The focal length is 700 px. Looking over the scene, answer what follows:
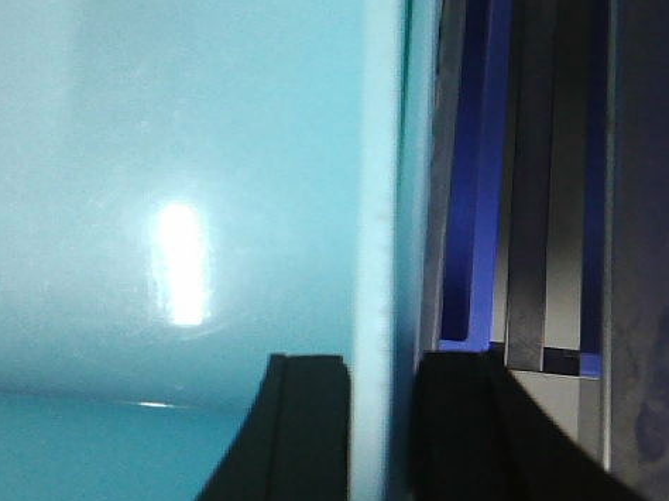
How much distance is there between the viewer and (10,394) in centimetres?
21.6

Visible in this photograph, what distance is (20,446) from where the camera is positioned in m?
0.20

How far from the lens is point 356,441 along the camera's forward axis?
9.4cm

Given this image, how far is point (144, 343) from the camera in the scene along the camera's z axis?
0.655 feet

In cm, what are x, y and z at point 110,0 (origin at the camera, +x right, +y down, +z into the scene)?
(-6.3, -7.1, 19.9)

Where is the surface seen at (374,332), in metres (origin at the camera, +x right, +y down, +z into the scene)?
(0.006, 0.011, 0.096)

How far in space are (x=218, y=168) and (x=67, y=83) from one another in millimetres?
53

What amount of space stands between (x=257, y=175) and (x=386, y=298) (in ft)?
0.32

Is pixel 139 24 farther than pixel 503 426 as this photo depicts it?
Yes

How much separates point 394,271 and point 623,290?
10.6cm

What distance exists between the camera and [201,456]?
0.19 m

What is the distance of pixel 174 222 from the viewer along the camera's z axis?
19.3 centimetres

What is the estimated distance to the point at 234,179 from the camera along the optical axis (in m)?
0.19

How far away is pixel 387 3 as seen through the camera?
0.323ft

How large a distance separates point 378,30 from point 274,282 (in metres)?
0.10

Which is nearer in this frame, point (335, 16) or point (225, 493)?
point (225, 493)

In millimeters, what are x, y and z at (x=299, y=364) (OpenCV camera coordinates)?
(-5, 17, 103)

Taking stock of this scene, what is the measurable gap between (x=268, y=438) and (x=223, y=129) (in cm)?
11.7

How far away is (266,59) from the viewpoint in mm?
188

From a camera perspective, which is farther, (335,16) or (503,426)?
(335,16)
